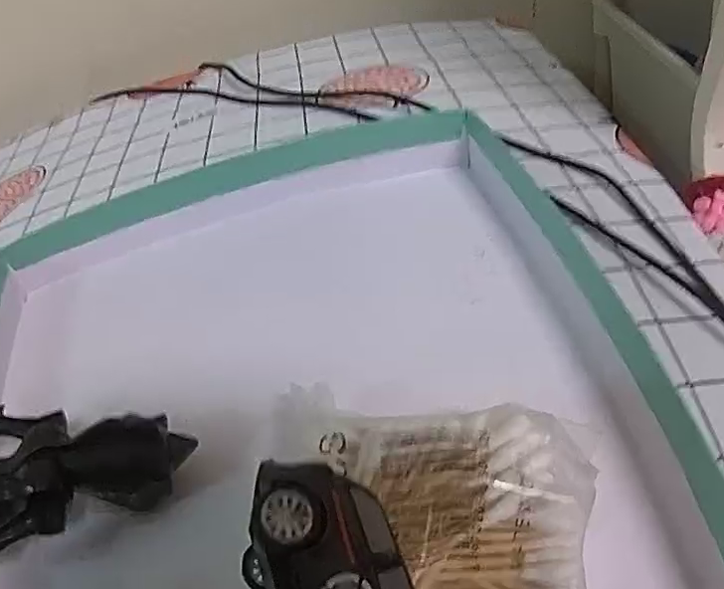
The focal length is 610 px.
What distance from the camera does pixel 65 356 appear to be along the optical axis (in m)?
0.236

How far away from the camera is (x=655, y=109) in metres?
0.409

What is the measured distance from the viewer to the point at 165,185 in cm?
26.7

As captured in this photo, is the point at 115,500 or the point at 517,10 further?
the point at 517,10

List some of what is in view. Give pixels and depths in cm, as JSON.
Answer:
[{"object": "cotton swab bag", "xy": [485, 530], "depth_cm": 12.5}]

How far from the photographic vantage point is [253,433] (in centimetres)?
19.1

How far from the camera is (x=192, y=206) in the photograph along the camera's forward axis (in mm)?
273

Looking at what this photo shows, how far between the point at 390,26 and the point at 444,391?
0.408 metres

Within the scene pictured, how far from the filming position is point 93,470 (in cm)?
15.8

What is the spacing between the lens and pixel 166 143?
0.369 meters

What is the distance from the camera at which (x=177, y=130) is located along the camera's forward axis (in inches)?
15.01

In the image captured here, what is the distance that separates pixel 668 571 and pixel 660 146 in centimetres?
36.3

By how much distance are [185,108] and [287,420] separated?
293 millimetres

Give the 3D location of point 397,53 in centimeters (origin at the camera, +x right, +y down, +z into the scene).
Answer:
(2.5, -17.5, 41.6)

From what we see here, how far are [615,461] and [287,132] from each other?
258mm

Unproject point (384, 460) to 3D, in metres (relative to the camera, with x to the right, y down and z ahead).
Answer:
(0.005, 0.038, 0.137)

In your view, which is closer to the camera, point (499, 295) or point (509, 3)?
point (499, 295)

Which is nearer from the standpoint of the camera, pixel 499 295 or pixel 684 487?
pixel 684 487
